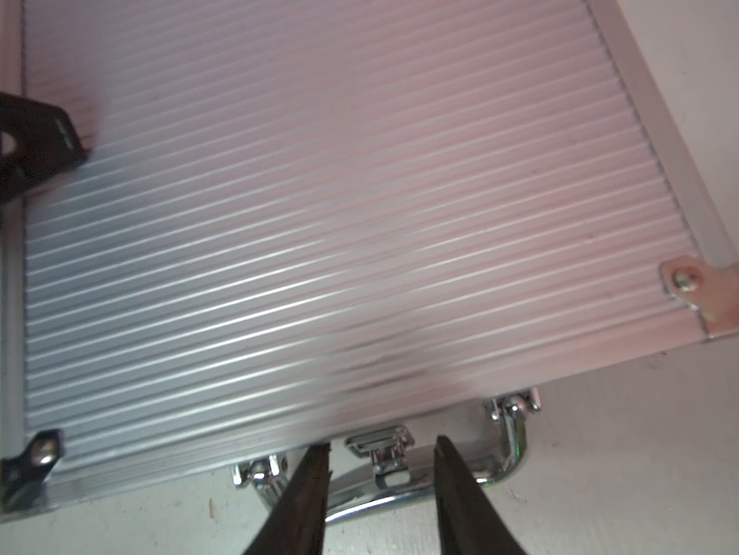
[request] What distance is the handle located at x=509, y=451 from the camera at? Use cm. Just the number.
[reply] 13
[request] Which direction, left or right, aligns the end effector with the handle located at x=509, y=451?
[reply] right
